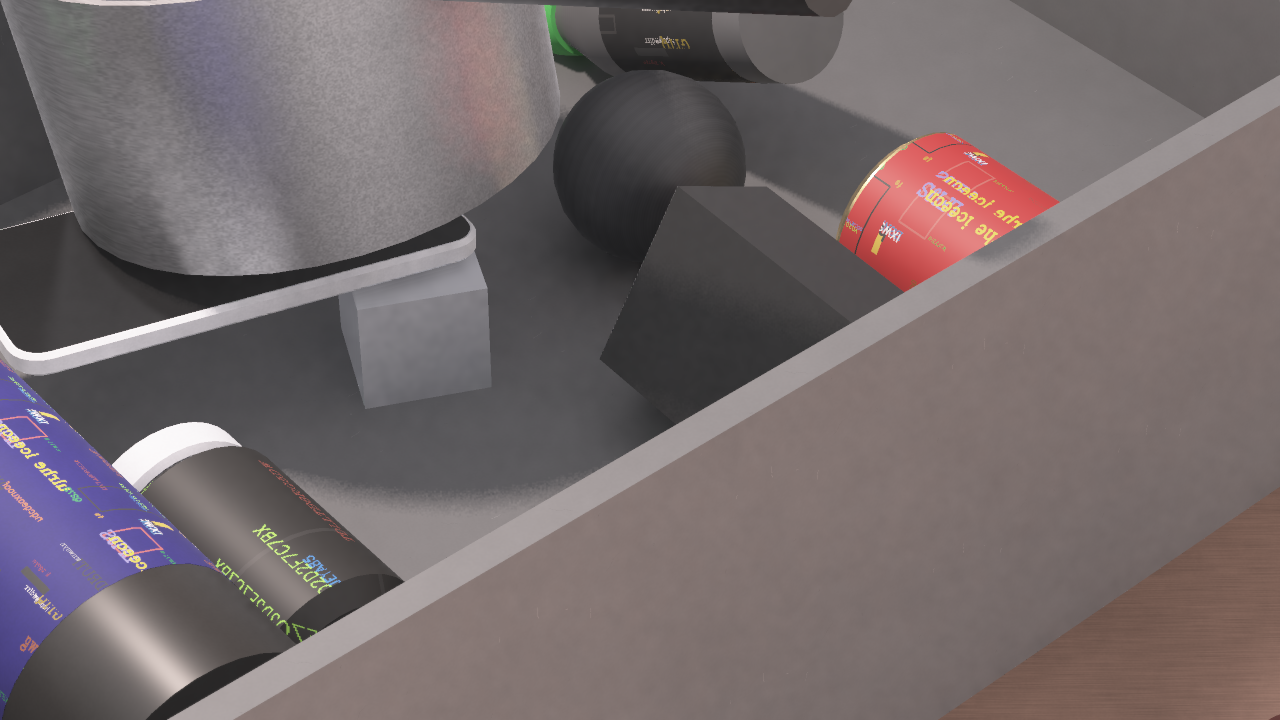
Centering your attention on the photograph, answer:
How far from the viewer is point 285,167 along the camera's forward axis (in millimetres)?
904

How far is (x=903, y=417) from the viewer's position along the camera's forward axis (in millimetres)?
789

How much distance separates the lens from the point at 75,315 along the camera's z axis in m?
0.93

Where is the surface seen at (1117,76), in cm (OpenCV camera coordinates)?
(18.0, -10.7, 113.2)

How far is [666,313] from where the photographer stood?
0.95 m

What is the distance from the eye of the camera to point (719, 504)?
75.2 centimetres

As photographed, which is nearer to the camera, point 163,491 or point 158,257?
point 163,491

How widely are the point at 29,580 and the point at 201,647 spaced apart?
52mm

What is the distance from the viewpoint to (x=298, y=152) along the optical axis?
90.2 centimetres

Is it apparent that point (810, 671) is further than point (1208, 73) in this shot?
No

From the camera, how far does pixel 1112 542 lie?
90.8 centimetres

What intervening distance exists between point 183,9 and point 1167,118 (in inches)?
15.98

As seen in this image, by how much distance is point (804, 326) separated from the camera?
91.5 cm

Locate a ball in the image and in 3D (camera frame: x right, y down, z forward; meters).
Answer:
[641, 155], at (0.001, -0.068, 1.002)

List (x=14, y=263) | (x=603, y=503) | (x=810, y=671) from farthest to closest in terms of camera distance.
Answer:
(x=14, y=263) > (x=810, y=671) > (x=603, y=503)

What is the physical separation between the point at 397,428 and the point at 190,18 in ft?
0.56

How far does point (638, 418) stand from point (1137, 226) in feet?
0.73

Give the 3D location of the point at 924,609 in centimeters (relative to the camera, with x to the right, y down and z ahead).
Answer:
(8.1, 7.1, 85.1)
